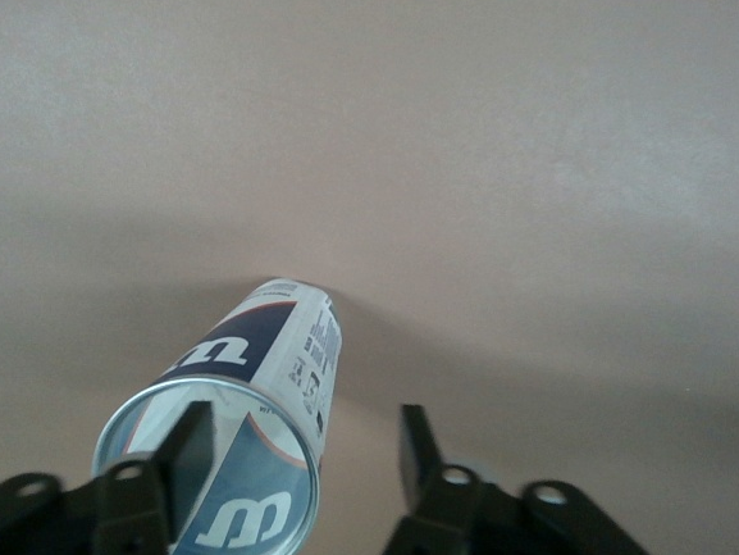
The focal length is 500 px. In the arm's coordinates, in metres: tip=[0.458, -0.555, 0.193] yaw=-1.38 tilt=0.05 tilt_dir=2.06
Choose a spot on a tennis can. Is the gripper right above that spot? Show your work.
Tennis can: at (268, 355)
Spot straight below the gripper: (305, 445)
Offset right in the picture ≈ -0.017 m
Offset up in the picture ≈ 0.024 m
Picture right, in the arm's axes = (cos(yaw), sin(yaw)) = (cos(-1.38), sin(-1.38)) = (0.190, -0.982)
Picture up, in the arm's axes = (-sin(yaw), cos(yaw)) = (0.982, 0.190)
Move = offset right * picture right + offset up * picture up = -0.017 * (0.190, -0.982) + 0.024 * (0.982, 0.190) = (0.020, 0.021) m
Goal = tip + move = (0.458, -0.555) + (0.020, 0.021) = (0.478, -0.534) m
Length of the move = sqrt(0.020^2 + 0.021^2) = 0.029 m
Lined up (within 0.02 m)? 0.029 >= 0.02, so no
